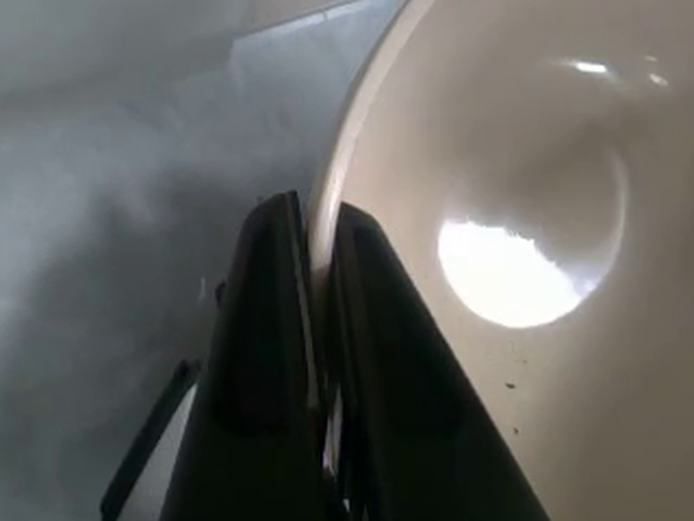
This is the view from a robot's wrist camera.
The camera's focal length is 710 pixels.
How distant is the spot at pixel x=9, y=205 from the spot at pixel x=129, y=441 (centimetres)? Digits only. 25.3
Estimate the true distance between the spot at pixel x=211, y=265 and the spot at pixel x=42, y=333. In centimetres, please. Digits only. 17.2
what's the real distance the spot at pixel x=129, y=122 to the spot at pixel x=133, y=261
In centimetres, please. Digits only. 13.1
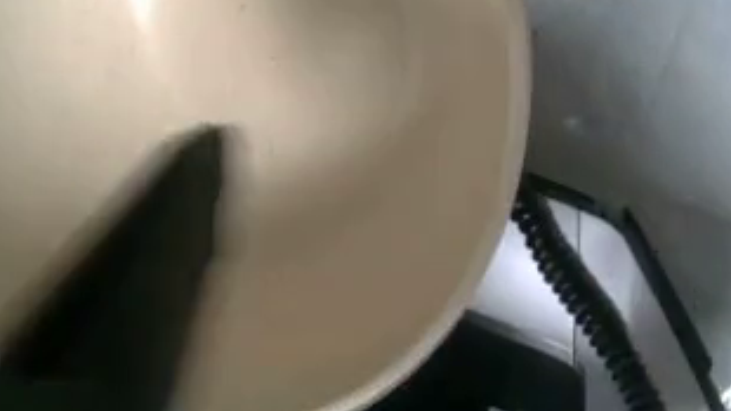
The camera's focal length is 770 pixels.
How distant is the spot at pixel x=562, y=395 from the spot at pixel x=600, y=27 (centimetres)? Digits only. 32.7
Estimate the true distance between the spot at pixel x=545, y=296 and the spot at pixel x=713, y=258. In centimetres, please. Digits only. 25.6
what's the real distance the spot at pixel x=713, y=22 to the spot at pixel x=27, y=124
In centimetres, please. Digits only. 59.2
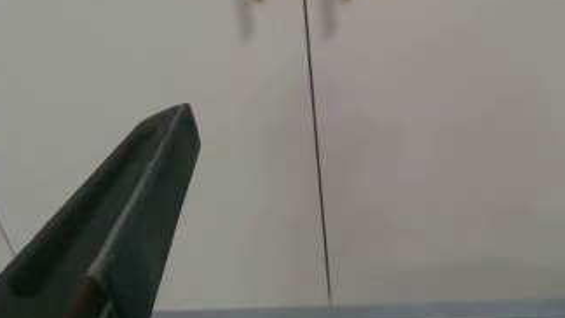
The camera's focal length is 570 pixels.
How distant is the spot at pixel x=180, y=44 from the cabinet doors at pixel x=318, y=86 (centimetres)? Digits only. 14.2
Estimate the true distance between the spot at pixel x=239, y=311 and the spot at pixel x=515, y=110. In centimetres, please. Digits only. 50.3
what's the real distance the spot at pixel x=363, y=317 to the spot at pixel x=401, y=215
In centimetres, please. Digits only. 24.3
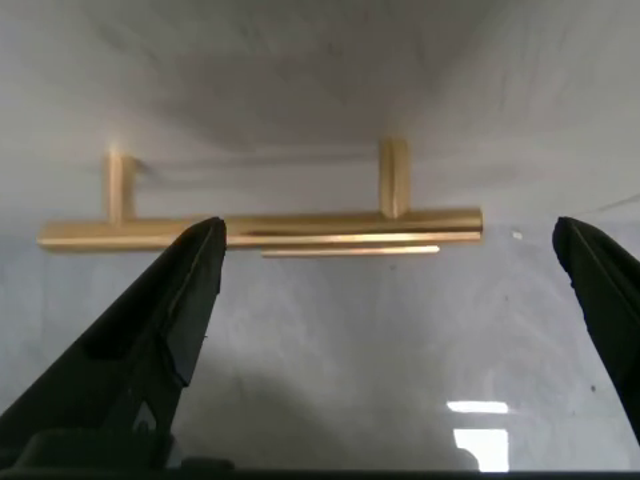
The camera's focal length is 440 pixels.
How distant is the gold handle at pixel x=264, y=235 from the spot at pixel x=352, y=112 (centimetres)? Digits only. 4.7
Estimate the true distance between the spot at pixel x=110, y=391 and the spot at pixel x=314, y=232. In centimetres, please. Digits only. 7.5
what's the real distance the spot at pixel x=303, y=398 to the spot at pixel x=434, y=314
In centimetres, please. Digits only. 20.3
